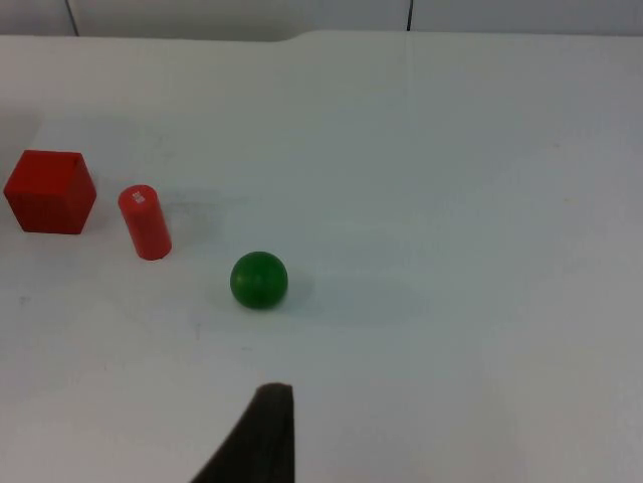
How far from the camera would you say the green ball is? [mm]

Maybe 450 millimeters.

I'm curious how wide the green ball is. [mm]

My estimate is 43 millimeters.

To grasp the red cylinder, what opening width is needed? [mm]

It's about 28 millimeters across.

